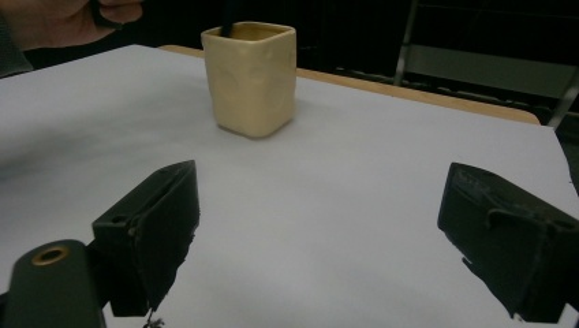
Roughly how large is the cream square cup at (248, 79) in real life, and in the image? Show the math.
Actual size ~ 13.6 cm
Opposite edges: (248, 22), (248, 135)
Apparent size = 135 - 22 = 113 px
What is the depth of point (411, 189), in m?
0.28
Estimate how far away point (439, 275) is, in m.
0.20
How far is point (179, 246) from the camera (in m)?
0.08
